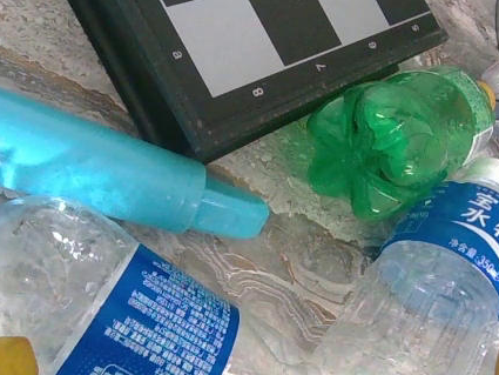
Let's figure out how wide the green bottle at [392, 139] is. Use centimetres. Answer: 5.4 cm.
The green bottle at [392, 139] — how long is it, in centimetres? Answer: 8.8 cm.
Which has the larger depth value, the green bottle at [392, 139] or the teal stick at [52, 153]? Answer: The green bottle.
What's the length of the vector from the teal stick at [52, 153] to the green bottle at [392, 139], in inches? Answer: 5.1 in.
